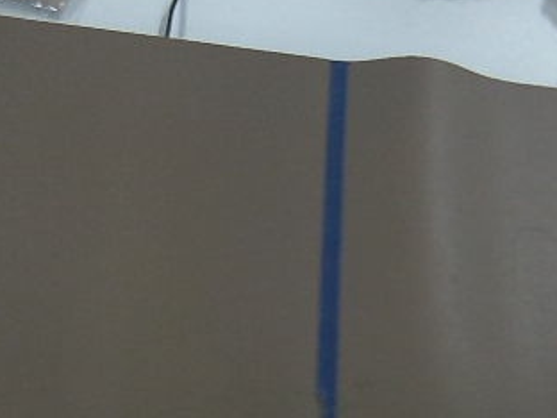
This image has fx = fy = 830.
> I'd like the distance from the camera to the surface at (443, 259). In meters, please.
Somewhere near 0.426 m.
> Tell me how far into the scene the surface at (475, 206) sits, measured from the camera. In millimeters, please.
About 444 mm.
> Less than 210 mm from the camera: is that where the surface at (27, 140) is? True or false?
false
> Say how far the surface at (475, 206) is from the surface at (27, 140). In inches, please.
Just about 9.4 in.
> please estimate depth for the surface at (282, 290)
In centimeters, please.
Roughly 41.0 cm.
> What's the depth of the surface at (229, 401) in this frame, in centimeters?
37.9 cm, roughly.
